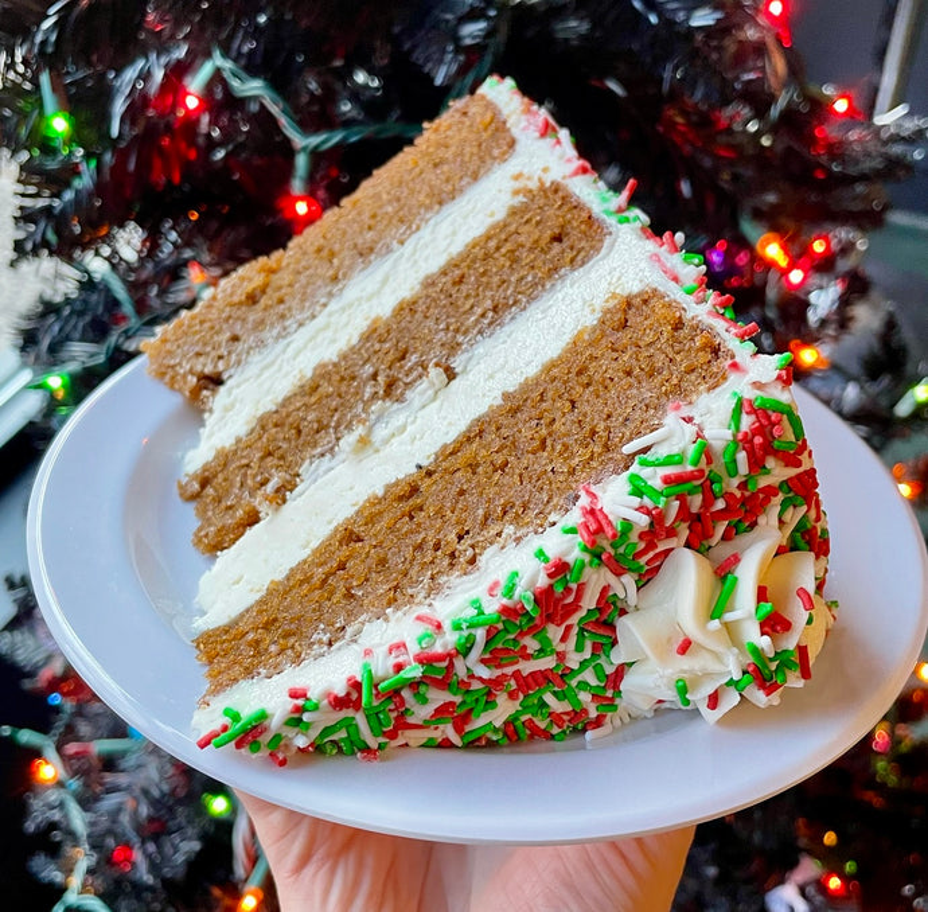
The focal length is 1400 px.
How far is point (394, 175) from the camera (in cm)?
35.4
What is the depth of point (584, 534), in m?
0.258
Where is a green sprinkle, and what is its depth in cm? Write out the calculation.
Location: (241, 728)
Edges: (213, 745), (266, 710)
Size in pixels = √((266 − 213)² + (745 − 710)²) = 64 px
Physical size ≈ 1.2 cm
Distance = focal length × physical size ÷ size in pixels = 1400 × 1.2 ÷ 64 = 26.2 cm
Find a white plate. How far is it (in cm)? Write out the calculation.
Location: (451, 796)
Edges: (34, 581), (881, 709)
Size in pixels = √((881 − 34)² + (709 − 581)²) = 857 px
Physical size ≈ 16.9 cm
Distance = focal length × physical size ÷ size in pixels = 1400 × 16.9 ÷ 857 = 27.6 cm
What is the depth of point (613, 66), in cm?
35.2
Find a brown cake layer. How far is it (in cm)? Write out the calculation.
Location: (479, 486)
Edges: (209, 684), (701, 328)
Size in pixels = √((701 − 209)² + (684 − 328)²) = 607 px
Physical size ≈ 12.5 cm
Distance = focal length × physical size ÷ size in pixels = 1400 × 12.5 ÷ 607 = 28.8 cm
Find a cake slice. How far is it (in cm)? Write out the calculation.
Location: (486, 466)
Edges: (152, 369), (825, 562)
Size in pixels = √((825 − 152)² + (562 − 369)²) = 700 px
Physical size ≈ 14.5 cm
Distance = focal length × physical size ÷ size in pixels = 1400 × 14.5 ÷ 700 = 29.0 cm
